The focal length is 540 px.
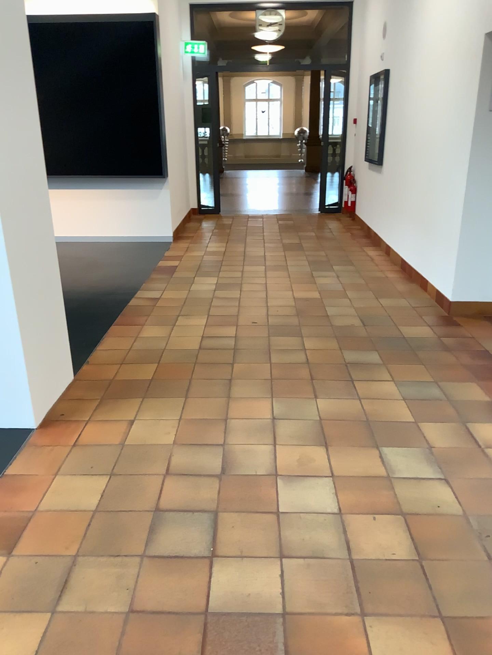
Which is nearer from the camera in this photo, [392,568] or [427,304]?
[392,568]

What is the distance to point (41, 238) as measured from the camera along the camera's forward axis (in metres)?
2.80

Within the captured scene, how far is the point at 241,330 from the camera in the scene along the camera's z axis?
13.8ft

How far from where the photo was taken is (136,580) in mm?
1888

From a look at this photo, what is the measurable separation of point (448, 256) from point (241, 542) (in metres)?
3.26

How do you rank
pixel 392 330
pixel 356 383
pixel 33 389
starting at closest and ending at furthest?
pixel 33 389, pixel 356 383, pixel 392 330

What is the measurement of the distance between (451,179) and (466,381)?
74.2 inches

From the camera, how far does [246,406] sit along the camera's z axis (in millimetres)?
3064

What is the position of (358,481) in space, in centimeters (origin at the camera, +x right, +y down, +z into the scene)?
(51, 71, 242)

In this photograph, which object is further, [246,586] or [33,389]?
[33,389]

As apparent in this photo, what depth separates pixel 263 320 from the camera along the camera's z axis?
440 cm

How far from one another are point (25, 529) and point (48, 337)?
1154mm

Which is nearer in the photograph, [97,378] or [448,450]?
[448,450]

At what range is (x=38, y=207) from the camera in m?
2.75

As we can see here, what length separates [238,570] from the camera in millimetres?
1931

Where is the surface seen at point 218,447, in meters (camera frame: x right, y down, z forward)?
(-0.13, 0.63, 2.68)

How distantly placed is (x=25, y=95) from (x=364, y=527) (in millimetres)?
2479

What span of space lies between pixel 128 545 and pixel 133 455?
605 mm

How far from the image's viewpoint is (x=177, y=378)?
3.41 meters

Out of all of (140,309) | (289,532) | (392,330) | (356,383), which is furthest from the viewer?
(140,309)

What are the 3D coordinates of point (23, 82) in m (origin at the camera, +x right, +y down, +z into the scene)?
(-1.06, -1.14, 2.60)

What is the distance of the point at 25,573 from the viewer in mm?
1934

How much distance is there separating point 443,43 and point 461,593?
175 inches
